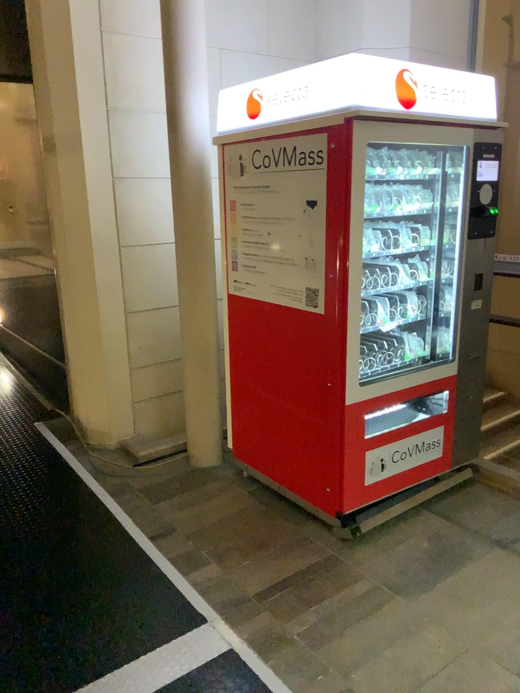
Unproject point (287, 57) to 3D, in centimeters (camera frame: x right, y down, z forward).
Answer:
(19, -191, 389)

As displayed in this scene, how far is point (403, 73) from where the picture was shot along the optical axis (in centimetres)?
235

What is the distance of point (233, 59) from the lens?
11.9 ft

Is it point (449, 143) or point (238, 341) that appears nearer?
point (449, 143)

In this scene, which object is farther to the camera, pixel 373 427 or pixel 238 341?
pixel 238 341

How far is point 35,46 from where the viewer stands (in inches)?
125

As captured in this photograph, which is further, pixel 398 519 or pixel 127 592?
pixel 398 519

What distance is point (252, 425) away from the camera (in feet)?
10.1

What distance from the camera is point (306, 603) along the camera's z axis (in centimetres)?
224

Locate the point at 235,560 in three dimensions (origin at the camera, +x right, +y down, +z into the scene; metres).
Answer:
(-0.10, 0.97, 2.51)

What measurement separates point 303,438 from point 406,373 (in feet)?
1.92

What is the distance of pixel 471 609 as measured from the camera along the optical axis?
218cm

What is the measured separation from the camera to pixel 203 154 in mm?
2910

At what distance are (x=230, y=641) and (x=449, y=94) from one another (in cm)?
241

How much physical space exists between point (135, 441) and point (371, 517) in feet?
5.34

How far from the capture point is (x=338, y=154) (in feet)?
7.37

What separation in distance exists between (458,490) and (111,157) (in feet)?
8.74

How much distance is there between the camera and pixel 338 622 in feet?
7.02

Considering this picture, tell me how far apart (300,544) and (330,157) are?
1694mm

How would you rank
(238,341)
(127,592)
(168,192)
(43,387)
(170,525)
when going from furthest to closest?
1. (43,387)
2. (168,192)
3. (238,341)
4. (170,525)
5. (127,592)

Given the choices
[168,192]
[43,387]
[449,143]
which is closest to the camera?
[449,143]

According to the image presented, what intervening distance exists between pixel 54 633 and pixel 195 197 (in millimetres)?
2039

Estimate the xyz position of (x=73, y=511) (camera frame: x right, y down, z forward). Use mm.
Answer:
(-878, 817, 2717)
